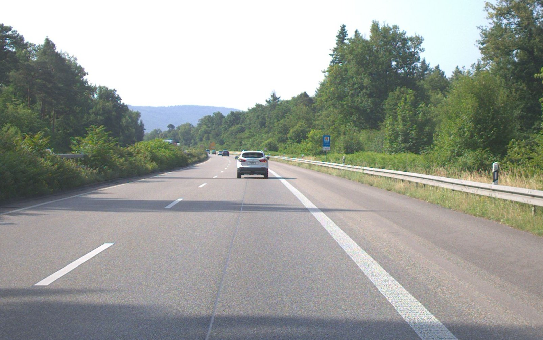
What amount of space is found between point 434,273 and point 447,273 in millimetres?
170

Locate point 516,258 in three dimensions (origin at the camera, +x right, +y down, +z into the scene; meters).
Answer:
(3.49, 1.24, 16.49)

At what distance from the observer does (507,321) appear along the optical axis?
34.2 feet

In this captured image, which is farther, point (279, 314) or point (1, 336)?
point (279, 314)

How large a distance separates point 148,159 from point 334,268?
2194 inches

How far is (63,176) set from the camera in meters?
39.4

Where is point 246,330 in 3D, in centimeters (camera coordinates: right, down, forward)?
(-21, 132, 962)

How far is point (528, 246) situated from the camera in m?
18.6

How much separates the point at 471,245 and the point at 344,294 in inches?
269

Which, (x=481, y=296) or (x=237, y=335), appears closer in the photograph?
(x=237, y=335)

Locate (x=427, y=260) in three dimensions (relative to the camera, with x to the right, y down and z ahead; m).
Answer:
(2.14, 1.24, 15.93)

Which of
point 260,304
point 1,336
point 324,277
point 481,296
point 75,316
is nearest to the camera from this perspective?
point 1,336

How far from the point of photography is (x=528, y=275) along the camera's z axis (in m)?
14.1

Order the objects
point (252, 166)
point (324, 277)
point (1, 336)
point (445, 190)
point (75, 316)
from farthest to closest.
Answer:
point (252, 166), point (445, 190), point (324, 277), point (75, 316), point (1, 336)

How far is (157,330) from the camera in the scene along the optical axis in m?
9.61

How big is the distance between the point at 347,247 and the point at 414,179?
1029 inches

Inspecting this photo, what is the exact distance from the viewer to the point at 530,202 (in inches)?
1067

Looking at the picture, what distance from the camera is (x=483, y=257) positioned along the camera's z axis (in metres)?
16.5

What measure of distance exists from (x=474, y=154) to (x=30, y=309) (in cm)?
3933

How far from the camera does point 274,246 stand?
17958mm

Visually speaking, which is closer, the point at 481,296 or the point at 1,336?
the point at 1,336

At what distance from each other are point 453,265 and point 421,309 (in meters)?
4.33

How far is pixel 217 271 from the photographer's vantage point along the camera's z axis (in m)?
14.3
